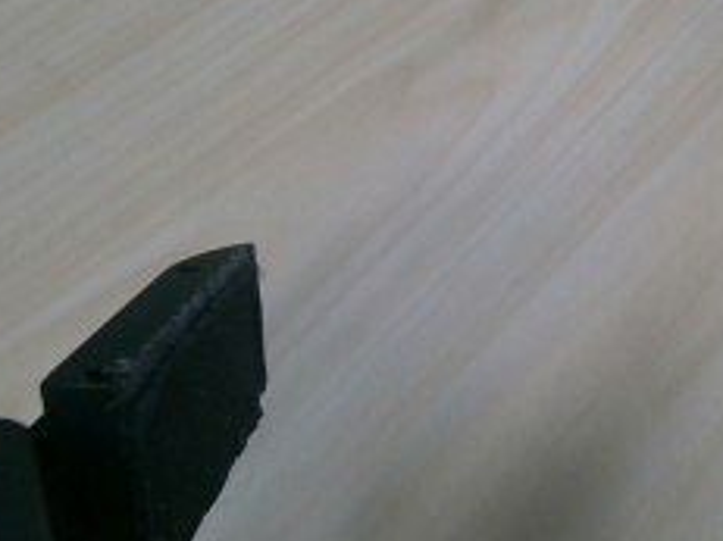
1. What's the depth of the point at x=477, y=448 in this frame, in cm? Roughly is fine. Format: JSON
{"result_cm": 14}
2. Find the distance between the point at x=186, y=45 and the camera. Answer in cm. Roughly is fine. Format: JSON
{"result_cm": 20}
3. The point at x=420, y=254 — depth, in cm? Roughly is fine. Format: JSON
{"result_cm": 16}
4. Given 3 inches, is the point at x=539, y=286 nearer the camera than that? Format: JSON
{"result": false}
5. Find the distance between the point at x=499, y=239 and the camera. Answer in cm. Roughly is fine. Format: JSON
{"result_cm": 16}
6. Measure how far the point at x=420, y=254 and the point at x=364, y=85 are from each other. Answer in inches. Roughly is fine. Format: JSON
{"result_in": 2}
